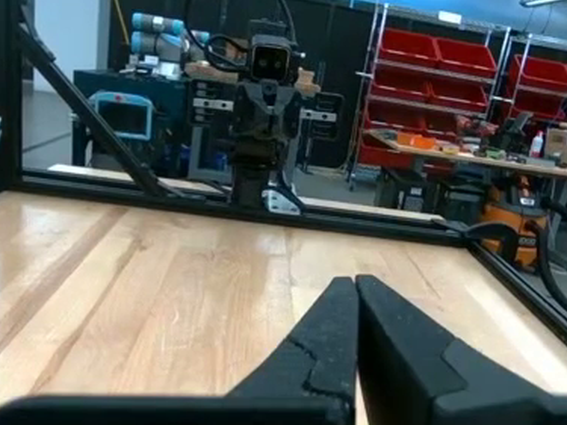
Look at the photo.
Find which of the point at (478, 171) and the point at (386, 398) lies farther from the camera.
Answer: the point at (478, 171)
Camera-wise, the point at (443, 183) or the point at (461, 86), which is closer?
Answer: the point at (443, 183)
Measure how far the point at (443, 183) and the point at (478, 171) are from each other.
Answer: ~0.34 metres
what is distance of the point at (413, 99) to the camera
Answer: ~4.18 metres
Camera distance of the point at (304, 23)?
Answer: ~4.39 metres
